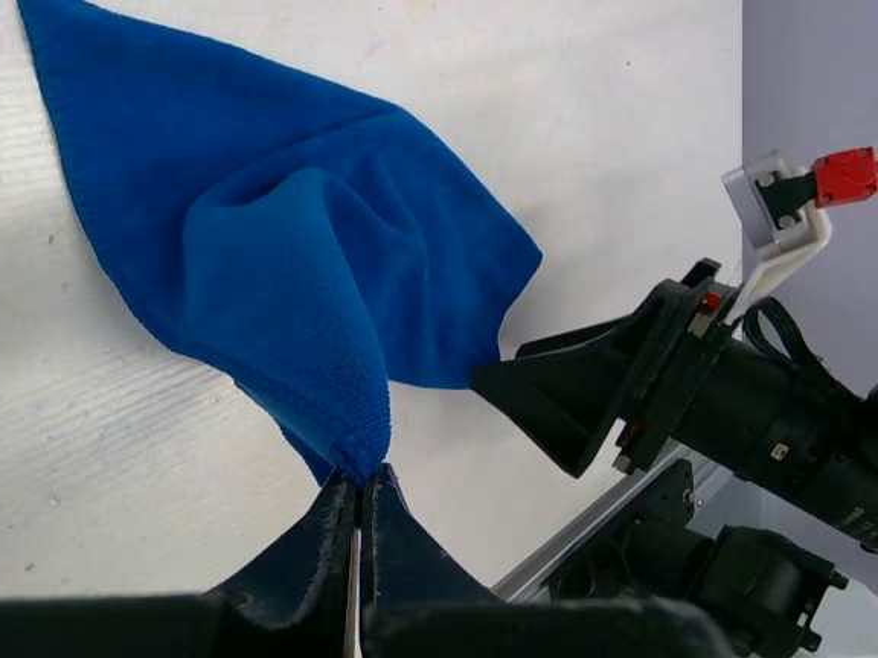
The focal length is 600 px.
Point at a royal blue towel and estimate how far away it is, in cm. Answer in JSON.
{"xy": [279, 221], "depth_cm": 21.5}
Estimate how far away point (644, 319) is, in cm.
25.5
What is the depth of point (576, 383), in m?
0.289
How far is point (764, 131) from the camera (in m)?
0.560
